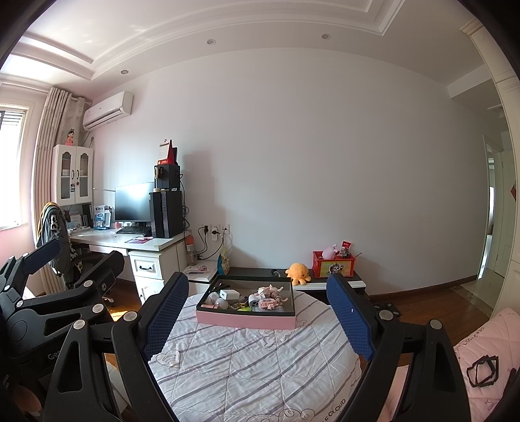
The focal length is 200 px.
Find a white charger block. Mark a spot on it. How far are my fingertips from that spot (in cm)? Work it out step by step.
Where the fingertips would meet: at (257, 277), depth ≈ 12.9 cm
White charger block: at (228, 295), depth ≈ 57.9 cm
Forward = object depth - fingertip depth = 57.9 - 12.9 = 45.0 cm
Right of the fingertips ≈ -8.6 cm
Down from the fingertips ≈ 18.5 cm
Distance = sqrt(forward^2 + right^2 + down^2) = sqrt(45.0^2 + (-8.6)^2 + 18.5^2) = 49.4 cm
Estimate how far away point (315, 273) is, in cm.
152.3
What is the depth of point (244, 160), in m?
1.649
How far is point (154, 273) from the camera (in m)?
1.278
